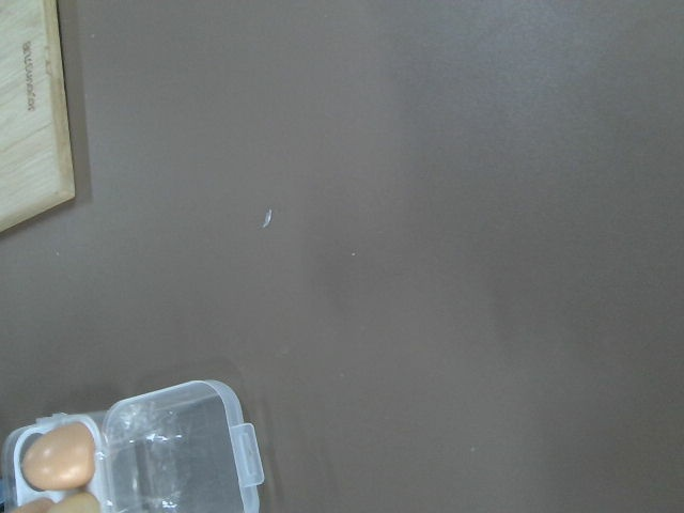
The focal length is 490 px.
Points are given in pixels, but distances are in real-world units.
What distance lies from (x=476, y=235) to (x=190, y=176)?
219 mm

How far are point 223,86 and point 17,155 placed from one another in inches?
8.45

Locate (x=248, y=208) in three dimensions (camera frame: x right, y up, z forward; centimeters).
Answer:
(-6.7, 3.3, 35.0)

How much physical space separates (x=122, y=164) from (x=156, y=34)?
11.1 cm

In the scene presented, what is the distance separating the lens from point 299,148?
338mm

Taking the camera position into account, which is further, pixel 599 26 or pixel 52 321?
pixel 52 321

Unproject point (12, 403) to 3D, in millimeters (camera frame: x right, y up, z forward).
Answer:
(-290, -130, 431)

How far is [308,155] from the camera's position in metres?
0.34

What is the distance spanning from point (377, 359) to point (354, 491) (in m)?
0.08

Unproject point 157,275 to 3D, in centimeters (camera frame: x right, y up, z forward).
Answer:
(-14.2, -1.6, 37.8)

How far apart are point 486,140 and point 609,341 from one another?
0.13m

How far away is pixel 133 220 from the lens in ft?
1.30

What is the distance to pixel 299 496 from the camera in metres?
0.31

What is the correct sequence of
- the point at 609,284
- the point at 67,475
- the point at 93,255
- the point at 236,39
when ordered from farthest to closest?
the point at 93,255, the point at 236,39, the point at 67,475, the point at 609,284

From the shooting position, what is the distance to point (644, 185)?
0.25 metres

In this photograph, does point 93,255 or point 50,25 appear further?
point 50,25

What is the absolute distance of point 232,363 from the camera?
1.119 feet

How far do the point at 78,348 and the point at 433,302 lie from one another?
29.7 centimetres

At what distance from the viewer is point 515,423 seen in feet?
0.86

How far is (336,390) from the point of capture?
307 mm

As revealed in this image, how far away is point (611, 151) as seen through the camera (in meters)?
0.26

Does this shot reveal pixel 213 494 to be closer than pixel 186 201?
Yes

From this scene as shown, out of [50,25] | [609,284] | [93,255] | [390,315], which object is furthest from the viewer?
[50,25]
